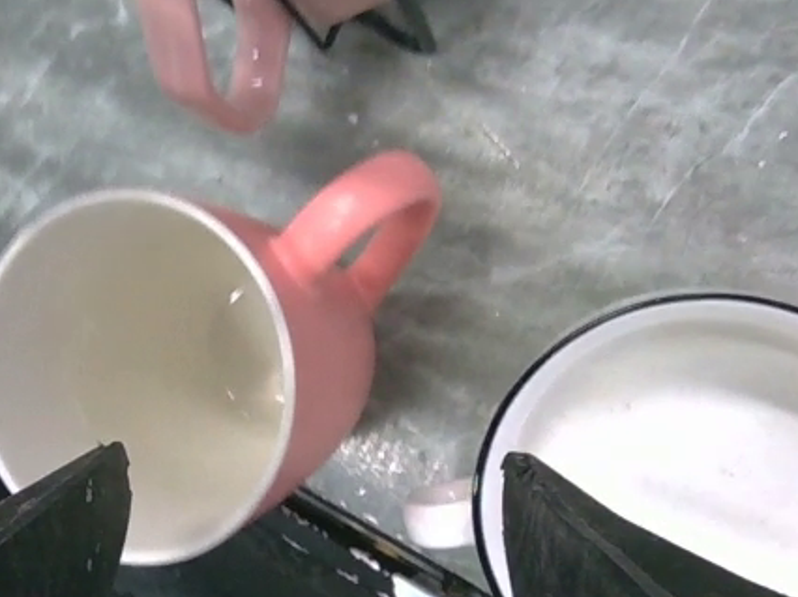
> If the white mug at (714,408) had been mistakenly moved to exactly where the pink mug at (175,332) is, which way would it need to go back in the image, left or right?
right
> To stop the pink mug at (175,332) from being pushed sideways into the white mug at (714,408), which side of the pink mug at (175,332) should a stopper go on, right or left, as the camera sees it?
right
